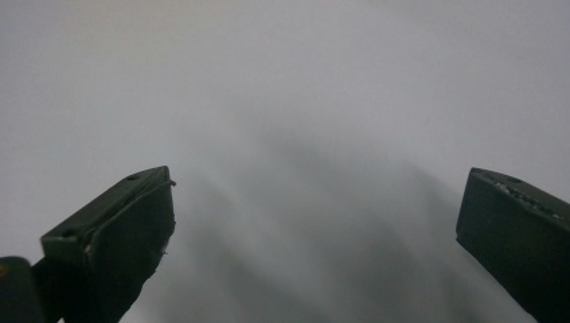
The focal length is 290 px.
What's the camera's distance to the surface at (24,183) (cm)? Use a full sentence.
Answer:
The estimated depth of the surface at (24,183) from the camera is 13.4 cm.
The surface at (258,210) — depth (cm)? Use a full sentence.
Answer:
Relative to the camera, the surface at (258,210) sits at a depth of 12.4 cm.
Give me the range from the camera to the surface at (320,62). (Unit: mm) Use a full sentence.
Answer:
From the viewpoint of this photo, the surface at (320,62) is 162 mm away.
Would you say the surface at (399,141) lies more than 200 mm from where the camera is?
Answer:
No.
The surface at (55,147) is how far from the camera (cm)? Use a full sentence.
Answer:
In this image, the depth of the surface at (55,147) is roughly 14.2 cm.
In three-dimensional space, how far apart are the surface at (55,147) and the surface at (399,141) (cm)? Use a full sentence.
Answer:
The vector from the surface at (55,147) to the surface at (399,141) has a length of 16.6 cm.
